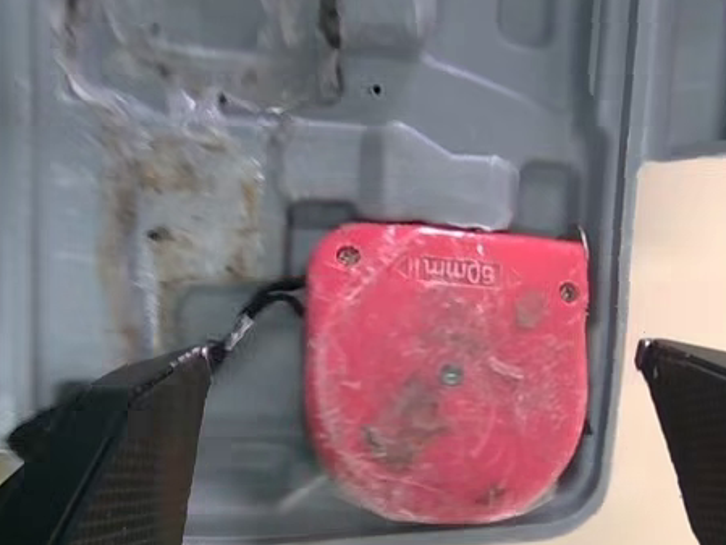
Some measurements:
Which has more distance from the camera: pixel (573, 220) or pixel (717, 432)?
pixel (573, 220)
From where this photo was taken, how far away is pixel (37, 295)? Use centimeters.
12.2
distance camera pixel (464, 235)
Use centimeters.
11.4
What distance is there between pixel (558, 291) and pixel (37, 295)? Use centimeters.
9.9
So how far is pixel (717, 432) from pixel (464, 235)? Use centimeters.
5.2
